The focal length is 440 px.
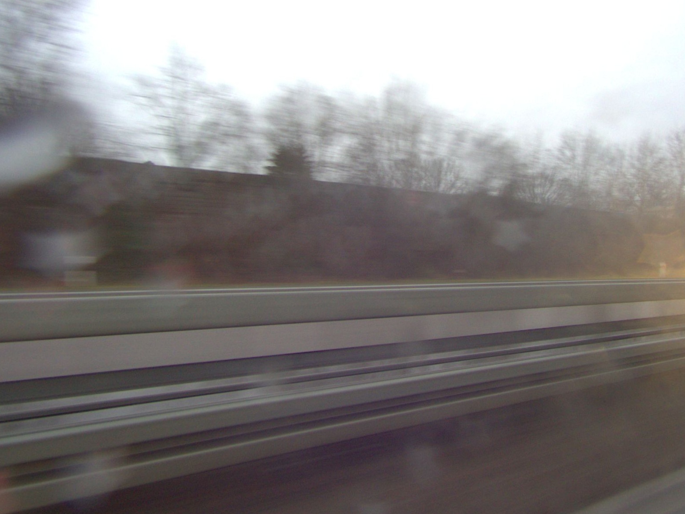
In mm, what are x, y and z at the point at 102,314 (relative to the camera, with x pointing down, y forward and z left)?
(257, 2141, 1119)

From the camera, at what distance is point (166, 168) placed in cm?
2287

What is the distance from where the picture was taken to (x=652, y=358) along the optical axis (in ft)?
12.8

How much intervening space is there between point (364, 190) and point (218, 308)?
67.5 ft

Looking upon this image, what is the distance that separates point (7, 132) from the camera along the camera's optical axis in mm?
18705

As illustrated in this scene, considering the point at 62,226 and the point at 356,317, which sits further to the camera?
the point at 62,226

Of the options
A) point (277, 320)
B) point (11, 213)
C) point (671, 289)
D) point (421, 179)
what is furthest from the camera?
point (421, 179)

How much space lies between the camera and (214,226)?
819 inches

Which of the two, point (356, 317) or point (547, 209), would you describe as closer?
point (356, 317)

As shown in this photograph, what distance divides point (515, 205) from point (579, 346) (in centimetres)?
2773

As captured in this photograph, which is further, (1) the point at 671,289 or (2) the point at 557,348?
(1) the point at 671,289

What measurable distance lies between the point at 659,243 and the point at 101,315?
43.9 m

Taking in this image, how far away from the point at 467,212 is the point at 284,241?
40.4 ft

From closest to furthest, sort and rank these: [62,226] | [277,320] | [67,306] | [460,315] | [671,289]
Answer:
[67,306], [277,320], [460,315], [671,289], [62,226]

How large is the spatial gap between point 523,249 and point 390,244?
1168cm

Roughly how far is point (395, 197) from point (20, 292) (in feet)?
72.3

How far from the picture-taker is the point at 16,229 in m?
17.8

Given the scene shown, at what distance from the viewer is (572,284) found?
3.73 metres

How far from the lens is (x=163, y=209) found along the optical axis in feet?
70.3

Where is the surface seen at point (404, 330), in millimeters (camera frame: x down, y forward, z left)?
(473, 2917, -423)

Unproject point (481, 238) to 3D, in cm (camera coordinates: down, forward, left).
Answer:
(-102, 2485, -809)

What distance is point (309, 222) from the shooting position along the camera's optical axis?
21.4 metres

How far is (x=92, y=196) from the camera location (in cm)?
1871
